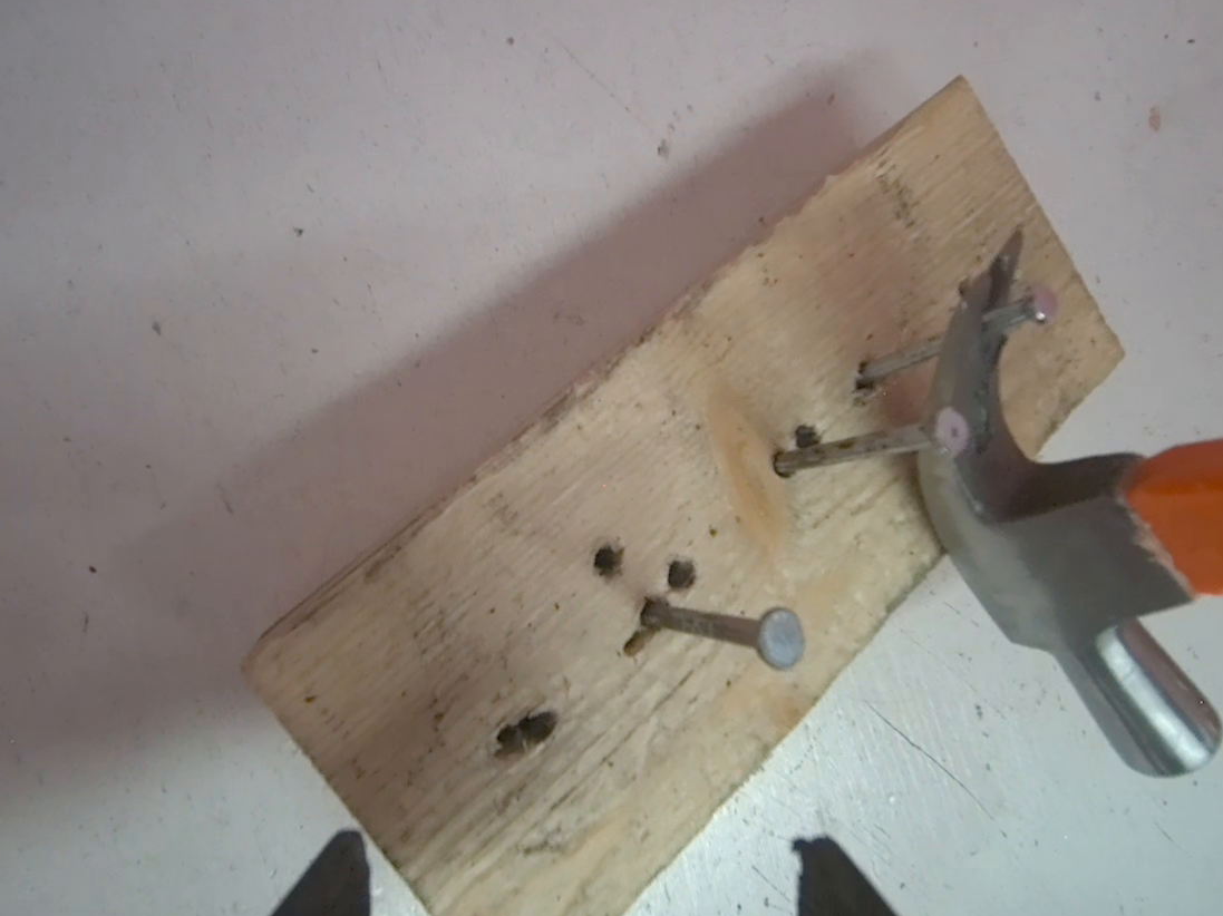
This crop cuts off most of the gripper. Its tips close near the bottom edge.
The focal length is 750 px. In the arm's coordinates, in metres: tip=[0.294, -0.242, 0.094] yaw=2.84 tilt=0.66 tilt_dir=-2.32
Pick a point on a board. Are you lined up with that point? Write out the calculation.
Board: pixel (530, 748)
Going straight down, the gripper lands at: (500, 783)
Gap right in the image: about 0.006 m
Gap up in the image: about 0.005 m
Image right, in the arm's axes = (cos(yaw), sin(yaw)) = (cos(2.84), sin(2.84)) = (-0.955, 0.297)
Image up, in the arm's axes = (-sin(yaw), cos(yaw)) = (-0.297, -0.955)
Move = gap right * image right + gap up * image up = 0.006 * (-0.955, 0.297) + 0.005 * (-0.297, -0.955) = (-0.007, -0.003) m
New position = tip + move = (0.294, -0.242) + (-0.007, -0.003) = (0.287, -0.245) m
Distance to move = sqrt((-0.007)^2 + (-0.003)^2) = 0.008 m
Lined up (within 0.02 m)? 0.008 < 0.02, so yes
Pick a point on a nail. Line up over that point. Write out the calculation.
Nail: pixel (775, 636)
Going straight down, the gripper lands at: (500, 783)
Gap right in the image: about 0.031 m
Gap up in the image: about 0.028 m
Image right, in the arm's axes = (cos(yaw), sin(yaw)) = (cos(2.84), sin(2.84)) = (-0.955, 0.297)
Image up, in the arm's axes = (-sin(yaw), cos(yaw)) = (-0.297, -0.955)
Move = gap right * image right + gap up * image up = 0.031 * (-0.955, 0.297) + 0.028 * (-0.297, -0.955) = (-0.038, -0.018) m
New position = tip + move = (0.294, -0.242) + (-0.038, -0.018) = (0.256, -0.260) m
Distance to move = sqrt((-0.038)^2 + (-0.018)^2) = 0.042 m
Lined up before moving (within 0.02 m)? 0.042 >= 0.02, so no
